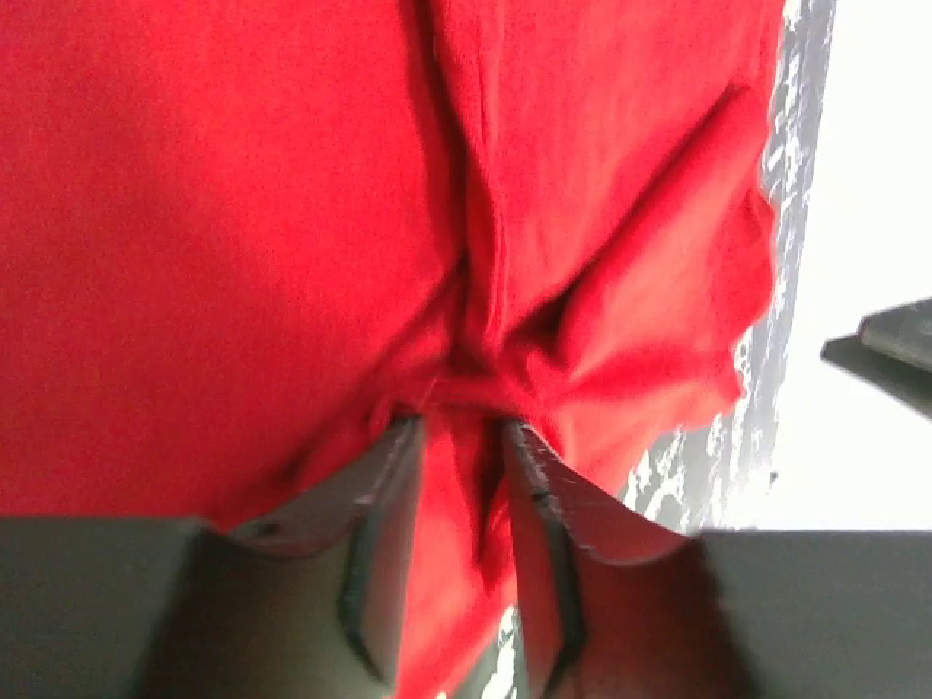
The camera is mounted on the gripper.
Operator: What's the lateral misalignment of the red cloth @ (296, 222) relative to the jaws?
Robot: Left by 3.1 cm.
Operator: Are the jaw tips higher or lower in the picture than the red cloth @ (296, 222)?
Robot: Lower.
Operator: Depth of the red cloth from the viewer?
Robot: 11.0 cm.
